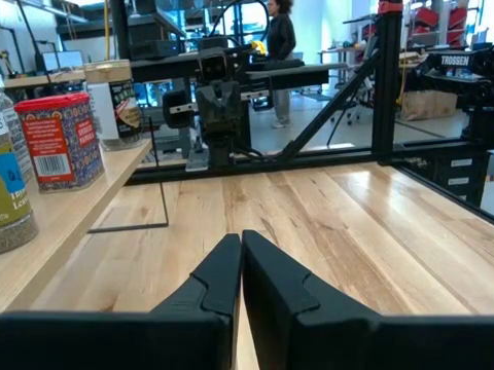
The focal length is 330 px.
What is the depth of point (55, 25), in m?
4.60
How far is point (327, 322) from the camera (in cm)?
5.0
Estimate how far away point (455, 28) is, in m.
4.40
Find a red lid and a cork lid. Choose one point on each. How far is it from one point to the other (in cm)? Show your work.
Red lid: at (57, 102), depth ≈ 28.9 cm
Cork lid: at (111, 71), depth ≈ 43.4 cm
Offset across the image ≈ 7.8 cm
Depth offset = 43.4 − 28.9 = 14.5 cm
Total distance = √(offset across the image² + depth offset²) = √(7.8² + 14.5²) = 16.5 cm
